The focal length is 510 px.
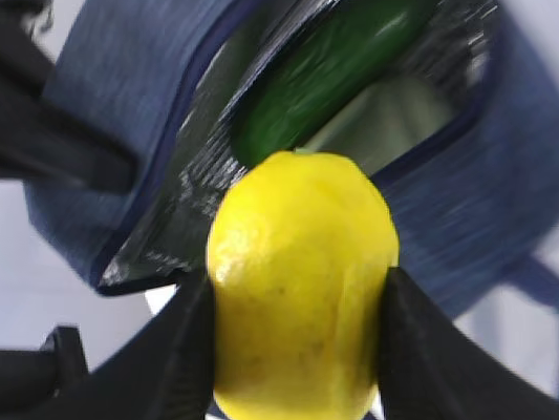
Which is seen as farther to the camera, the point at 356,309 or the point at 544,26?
the point at 544,26

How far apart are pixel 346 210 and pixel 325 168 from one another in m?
0.012

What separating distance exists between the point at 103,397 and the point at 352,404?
59mm

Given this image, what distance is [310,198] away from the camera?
0.113m

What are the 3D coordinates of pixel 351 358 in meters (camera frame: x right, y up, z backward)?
(0.015, -0.031, -0.108)

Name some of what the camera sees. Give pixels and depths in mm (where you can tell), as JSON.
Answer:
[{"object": "lemon", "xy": [301, 297], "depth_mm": 106}, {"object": "dark green cucumber", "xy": [324, 61]}]

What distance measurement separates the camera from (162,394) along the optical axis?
72 millimetres

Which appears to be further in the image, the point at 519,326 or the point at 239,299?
the point at 519,326

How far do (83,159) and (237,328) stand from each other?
0.126m

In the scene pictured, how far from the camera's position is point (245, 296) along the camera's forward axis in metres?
0.108

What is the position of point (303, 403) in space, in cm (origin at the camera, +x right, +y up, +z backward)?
(0.5, -4.1, -11.0)

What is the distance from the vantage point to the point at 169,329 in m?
0.090

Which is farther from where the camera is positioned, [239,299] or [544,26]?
[544,26]

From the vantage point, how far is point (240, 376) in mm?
110

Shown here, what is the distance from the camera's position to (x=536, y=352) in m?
0.249

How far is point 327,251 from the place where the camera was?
0.108 meters

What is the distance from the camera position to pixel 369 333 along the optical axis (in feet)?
0.360

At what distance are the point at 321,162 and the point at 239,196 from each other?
0.069 feet
